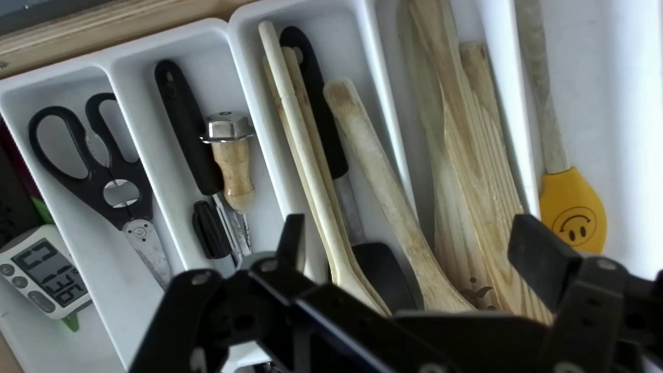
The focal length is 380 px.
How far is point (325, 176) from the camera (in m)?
0.287
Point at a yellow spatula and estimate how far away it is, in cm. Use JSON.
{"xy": [572, 206], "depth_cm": 31.9}
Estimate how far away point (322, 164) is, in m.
0.286
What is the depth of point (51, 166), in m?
0.304
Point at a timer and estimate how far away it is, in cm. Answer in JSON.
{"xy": [38, 268], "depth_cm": 34.2}
